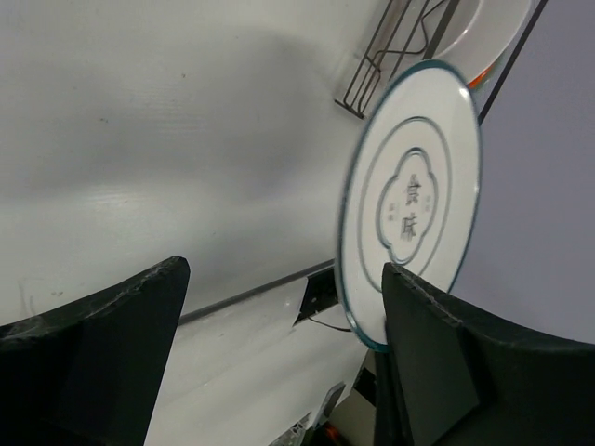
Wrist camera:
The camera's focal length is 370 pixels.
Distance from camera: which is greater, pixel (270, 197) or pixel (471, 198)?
Pixel (270, 197).
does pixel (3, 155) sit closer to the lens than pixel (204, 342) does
Yes.
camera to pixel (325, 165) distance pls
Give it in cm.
51.9 cm.
